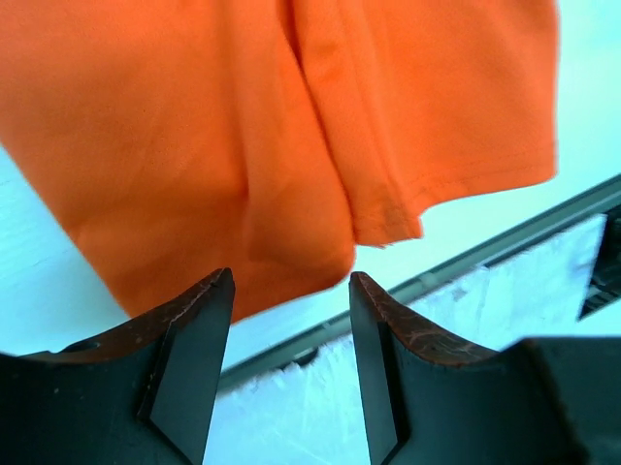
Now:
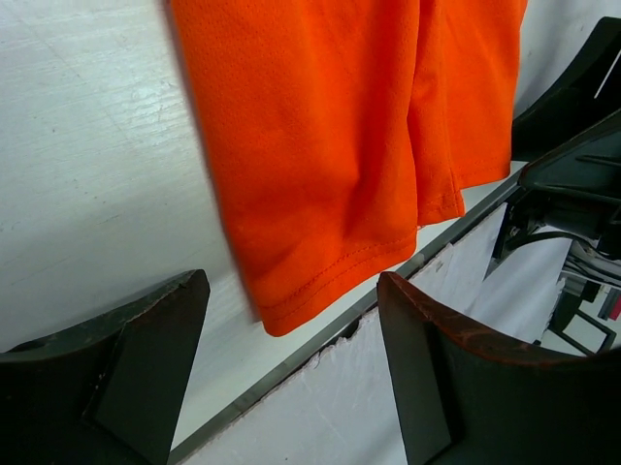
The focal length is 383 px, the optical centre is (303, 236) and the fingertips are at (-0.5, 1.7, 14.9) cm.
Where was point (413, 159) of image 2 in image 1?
[330, 161]
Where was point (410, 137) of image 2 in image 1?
[323, 132]
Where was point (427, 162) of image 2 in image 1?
[346, 165]
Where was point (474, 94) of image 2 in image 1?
[463, 63]
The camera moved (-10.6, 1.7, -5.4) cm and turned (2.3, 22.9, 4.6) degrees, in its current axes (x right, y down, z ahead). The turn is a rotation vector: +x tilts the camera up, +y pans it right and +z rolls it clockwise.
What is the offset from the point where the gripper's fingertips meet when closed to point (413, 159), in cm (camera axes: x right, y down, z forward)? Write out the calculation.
In image 1: (330, 161)
Lens distortion: small
Without the rotation = (330, 161) rotated by (-2.3, -22.9, -4.6) degrees = (167, 178)
Shift in x = 167 - 413 = -246 px
Pixels from centre = 167 - 303 = -136 px
Depth = (focal length × move right - pixels from centre × move ahead) / shift = (383 × (-10.6) - (-136) × (-5.4)) / (-246) = (-4059.8 - 734.4) / (-246) = -4794.2 / (-246) = 19.5 cm
Right of the camera = (x - centre x) × depth / focal length = (413 - 303) × 19.5 / 383 = 5.6 cm
Down from the camera = (y - centre y) × depth / focal length = (159 - 236) × 19.5 / 383 = -3.9 cm
From the fingertips = (right, down, depth) - fingertips = (5.6, -3.9, 19.5) - (-0.5, 1.7, 14.9) = (6.1, -5.6, 4.6) cm
Between the fingers? no
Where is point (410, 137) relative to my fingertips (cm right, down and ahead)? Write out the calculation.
In image 1: (323, 132)
Lens distortion: small
Without the rotation = (323, 132) rotated by (-2.3, -22.9, -4.6) degrees = (156, 147)
Shift in x = 156 - 410 = -254 px
Pixels from centre = 156 - 303 = -147 px
Depth = (focal length × move right - pixels from centre × move ahead) / shift = (383 × (-10.6) - (-147) × (-5.4)) / (-254) = (-4059.8 - 793.8) / (-254) = -4853.6 / (-254) = 19.1 cm
Right of the camera = (x - centre x) × depth / focal length = (410 - 303) × 19.1 / 383 = 5.3 cm
Down from the camera = (y - centre y) × depth / focal length = (137 - 236) × 19.1 / 383 = -4.9 cm
From the fingertips = (right, down, depth) - fingertips = (5.3, -4.9, 19.1) - (-0.5, 1.7, 14.9) = (5.8, -6.6, 4.2) cm
Between the fingers? no
